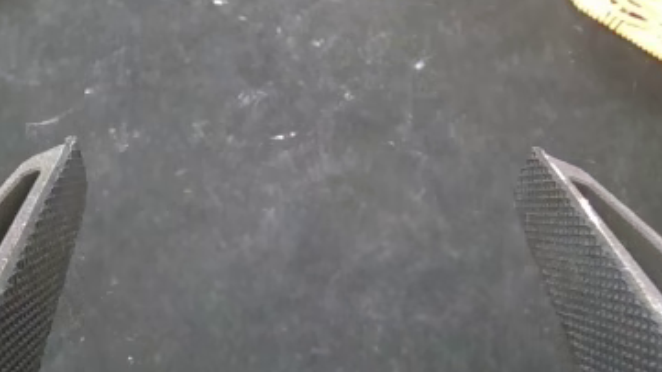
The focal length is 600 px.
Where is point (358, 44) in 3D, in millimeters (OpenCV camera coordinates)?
(13, -70, 301)

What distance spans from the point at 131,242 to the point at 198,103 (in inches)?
3.07

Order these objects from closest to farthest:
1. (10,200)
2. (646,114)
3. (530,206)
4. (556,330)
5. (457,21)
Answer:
(10,200)
(530,206)
(556,330)
(646,114)
(457,21)

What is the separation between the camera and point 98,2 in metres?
0.331

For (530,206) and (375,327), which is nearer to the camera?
(530,206)

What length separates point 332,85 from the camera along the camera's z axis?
29.0 cm

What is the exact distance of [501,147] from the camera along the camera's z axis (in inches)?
10.56

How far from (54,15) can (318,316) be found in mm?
235

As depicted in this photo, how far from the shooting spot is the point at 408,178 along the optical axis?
0.864 feet

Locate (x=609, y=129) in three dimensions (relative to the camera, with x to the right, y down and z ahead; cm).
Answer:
(11.7, -2.4, 26.9)

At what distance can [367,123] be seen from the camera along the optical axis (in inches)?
10.96

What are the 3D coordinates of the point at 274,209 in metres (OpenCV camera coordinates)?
(-0.025, 0.010, 0.260)

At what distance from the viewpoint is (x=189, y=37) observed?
1.024 ft

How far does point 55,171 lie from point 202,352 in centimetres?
14.3

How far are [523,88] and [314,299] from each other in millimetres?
136

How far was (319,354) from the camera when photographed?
228mm

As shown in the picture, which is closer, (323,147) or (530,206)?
(530,206)

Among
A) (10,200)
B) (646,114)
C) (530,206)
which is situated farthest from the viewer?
(646,114)

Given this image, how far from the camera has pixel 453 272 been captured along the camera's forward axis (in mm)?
241

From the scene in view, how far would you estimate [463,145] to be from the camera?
0.885 feet

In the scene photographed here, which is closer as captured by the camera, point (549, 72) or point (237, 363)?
point (237, 363)

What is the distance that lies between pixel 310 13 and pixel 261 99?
2.33 inches

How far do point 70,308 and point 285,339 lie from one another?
0.094m
